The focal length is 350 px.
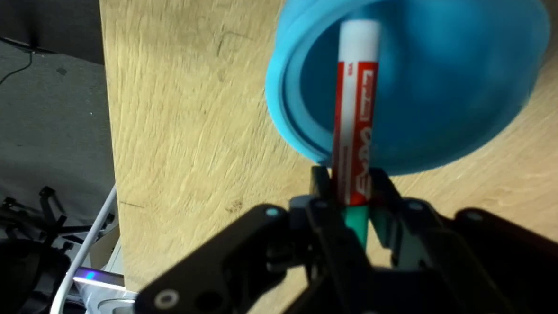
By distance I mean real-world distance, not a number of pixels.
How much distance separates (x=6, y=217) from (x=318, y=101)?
261.6cm

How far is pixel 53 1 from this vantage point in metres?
0.351

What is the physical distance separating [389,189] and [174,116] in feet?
0.561

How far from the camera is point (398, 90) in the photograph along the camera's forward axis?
0.181 metres

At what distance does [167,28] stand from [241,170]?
131 millimetres

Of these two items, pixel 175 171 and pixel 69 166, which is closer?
pixel 175 171

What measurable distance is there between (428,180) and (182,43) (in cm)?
21.1

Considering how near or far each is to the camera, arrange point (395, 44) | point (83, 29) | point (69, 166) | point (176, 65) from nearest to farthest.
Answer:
point (395, 44)
point (176, 65)
point (83, 29)
point (69, 166)

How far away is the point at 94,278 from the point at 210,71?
0.494 meters

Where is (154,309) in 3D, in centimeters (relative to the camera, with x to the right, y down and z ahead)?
(-2.8, 3.4, 7.8)

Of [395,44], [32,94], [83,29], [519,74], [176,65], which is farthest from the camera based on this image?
[32,94]

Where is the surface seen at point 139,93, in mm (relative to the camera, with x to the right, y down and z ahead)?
(-97, -44, 242)

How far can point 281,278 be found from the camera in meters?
0.124

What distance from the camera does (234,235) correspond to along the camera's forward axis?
0.106 m

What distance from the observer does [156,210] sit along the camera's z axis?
1.180 ft

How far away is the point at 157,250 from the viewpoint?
0.430m

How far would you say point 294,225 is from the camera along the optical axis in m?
0.122

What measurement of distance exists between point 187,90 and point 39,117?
165.2 centimetres

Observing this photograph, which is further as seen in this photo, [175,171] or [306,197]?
[175,171]

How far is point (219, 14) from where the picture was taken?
194 mm

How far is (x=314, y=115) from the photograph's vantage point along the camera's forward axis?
16.7 centimetres

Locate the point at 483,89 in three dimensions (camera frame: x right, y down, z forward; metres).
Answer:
(0.089, -0.029, 0.151)
